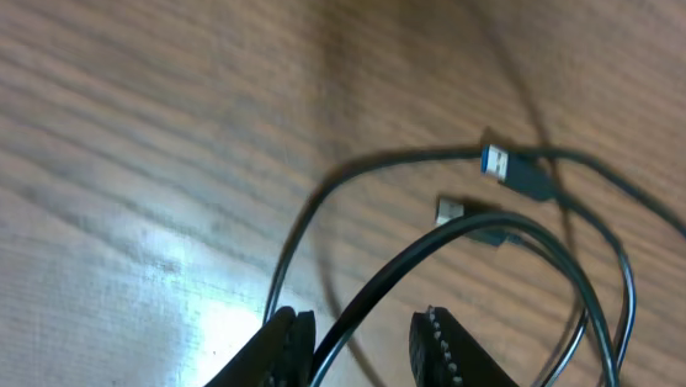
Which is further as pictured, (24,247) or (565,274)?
(565,274)

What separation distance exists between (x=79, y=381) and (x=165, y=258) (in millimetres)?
72

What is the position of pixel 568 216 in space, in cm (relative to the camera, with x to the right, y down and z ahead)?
(11.6, 1.2, 19.8)

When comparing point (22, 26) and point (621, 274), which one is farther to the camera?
point (621, 274)

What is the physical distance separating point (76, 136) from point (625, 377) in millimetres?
310

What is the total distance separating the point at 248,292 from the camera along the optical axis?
0.19m

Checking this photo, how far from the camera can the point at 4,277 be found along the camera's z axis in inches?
6.83

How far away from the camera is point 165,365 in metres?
0.19

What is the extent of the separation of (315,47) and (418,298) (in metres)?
0.13

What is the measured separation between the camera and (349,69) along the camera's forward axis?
169mm

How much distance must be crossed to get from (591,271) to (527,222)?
5.1cm

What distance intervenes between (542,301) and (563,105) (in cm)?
10.2

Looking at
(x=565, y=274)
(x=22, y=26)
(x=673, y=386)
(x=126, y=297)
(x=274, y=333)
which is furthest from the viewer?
(x=673, y=386)

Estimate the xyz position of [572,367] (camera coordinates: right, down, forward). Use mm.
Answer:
(131, 99, 221)

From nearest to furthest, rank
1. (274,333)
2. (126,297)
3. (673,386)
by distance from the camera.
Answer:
(274,333), (126,297), (673,386)

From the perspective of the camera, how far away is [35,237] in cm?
17.1

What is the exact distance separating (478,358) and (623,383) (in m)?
0.23

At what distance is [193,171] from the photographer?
6.77 inches

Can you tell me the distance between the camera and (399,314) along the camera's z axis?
0.20 metres

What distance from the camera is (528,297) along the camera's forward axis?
206mm

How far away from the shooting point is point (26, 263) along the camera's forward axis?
17.3 cm

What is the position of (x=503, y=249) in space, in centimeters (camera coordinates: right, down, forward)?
(8.1, 2.8, 19.8)
